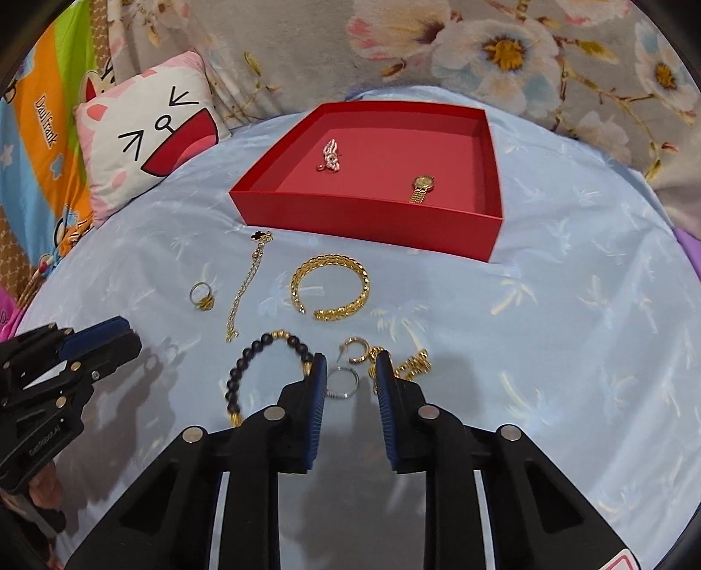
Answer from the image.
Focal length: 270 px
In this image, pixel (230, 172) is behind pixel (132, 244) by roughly 83 mm.
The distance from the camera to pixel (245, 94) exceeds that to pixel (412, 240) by 253 mm.
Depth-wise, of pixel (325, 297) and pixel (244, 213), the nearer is pixel (325, 297).
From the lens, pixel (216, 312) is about 197 mm away.
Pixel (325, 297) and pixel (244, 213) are 135 mm apart.
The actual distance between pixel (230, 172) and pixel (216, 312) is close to 293 mm.
